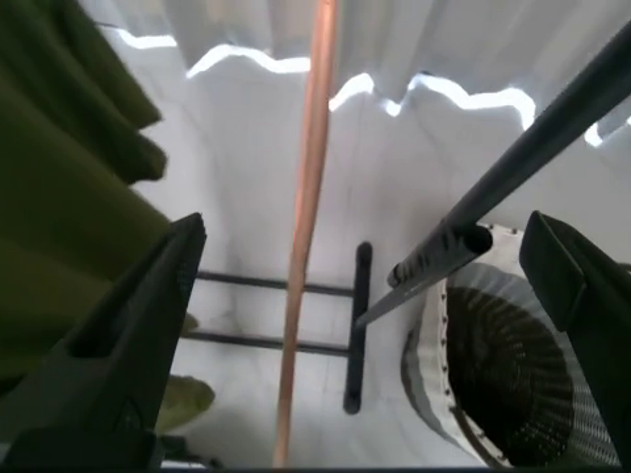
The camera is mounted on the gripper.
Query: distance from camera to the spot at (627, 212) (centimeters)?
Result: 118.6 cm.
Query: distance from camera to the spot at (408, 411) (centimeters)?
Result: 98.9 cm.
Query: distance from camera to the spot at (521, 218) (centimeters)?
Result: 116.7 cm.
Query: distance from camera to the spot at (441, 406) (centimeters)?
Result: 61.0 cm.
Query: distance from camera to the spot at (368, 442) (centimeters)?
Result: 96.9 cm.
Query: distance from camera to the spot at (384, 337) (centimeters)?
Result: 103.5 cm.
